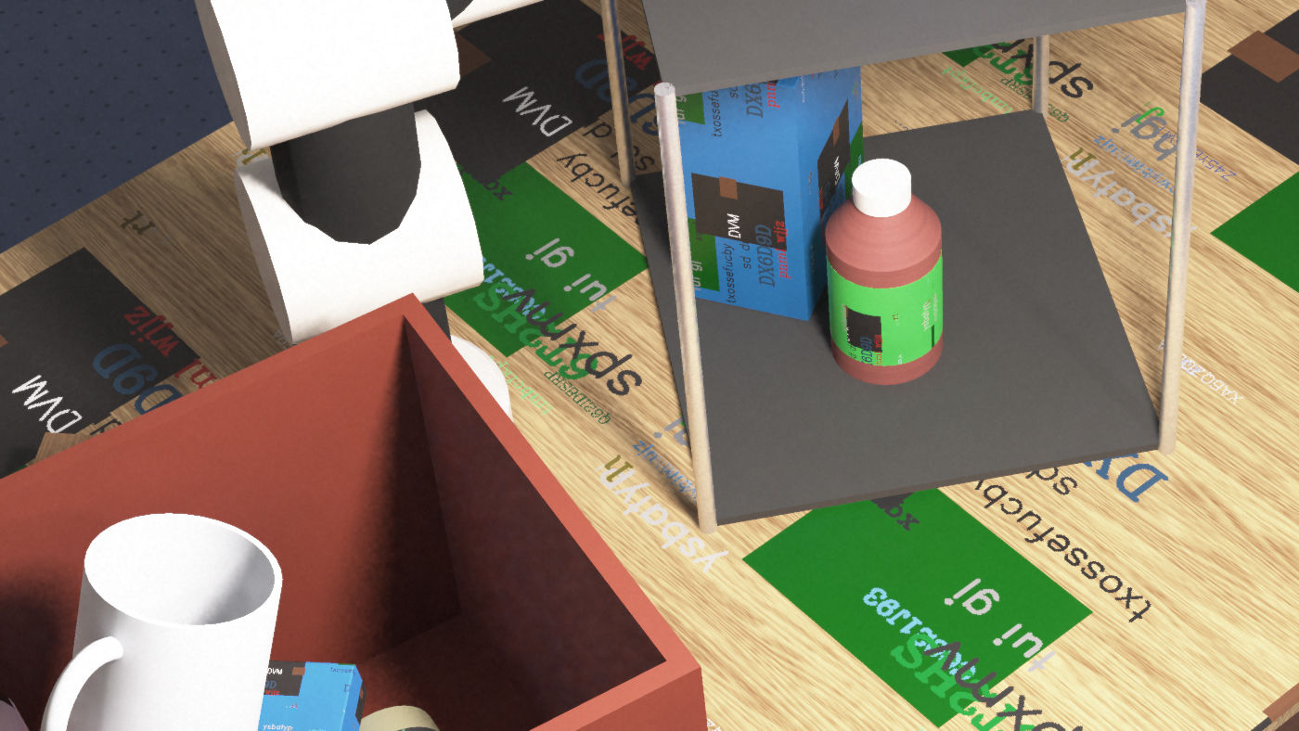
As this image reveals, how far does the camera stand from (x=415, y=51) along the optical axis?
135.7 centimetres

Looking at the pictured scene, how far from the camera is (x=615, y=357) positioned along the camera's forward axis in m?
1.657

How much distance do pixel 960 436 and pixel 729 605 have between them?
0.526 feet

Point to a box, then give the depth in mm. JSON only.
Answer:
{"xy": [768, 185], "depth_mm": 1592}

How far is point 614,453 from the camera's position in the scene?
5.277ft

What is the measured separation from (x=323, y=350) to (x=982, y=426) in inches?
15.57

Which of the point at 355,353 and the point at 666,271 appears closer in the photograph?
the point at 355,353

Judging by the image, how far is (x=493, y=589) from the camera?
1.452 metres

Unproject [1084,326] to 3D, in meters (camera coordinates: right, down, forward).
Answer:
(0.235, -0.021, 1.638)

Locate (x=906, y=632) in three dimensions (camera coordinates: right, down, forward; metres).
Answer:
(0.128, 0.133, 1.510)

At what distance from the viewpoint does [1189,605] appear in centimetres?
150.7

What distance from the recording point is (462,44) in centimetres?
185.1

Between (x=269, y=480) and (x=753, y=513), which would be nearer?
(x=269, y=480)

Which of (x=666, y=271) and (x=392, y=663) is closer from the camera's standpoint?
(x=392, y=663)

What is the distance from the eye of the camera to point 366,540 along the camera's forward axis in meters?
1.464

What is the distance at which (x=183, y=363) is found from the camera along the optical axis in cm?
168.1

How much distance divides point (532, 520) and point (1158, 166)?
1.822 feet

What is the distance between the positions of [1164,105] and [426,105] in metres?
0.437
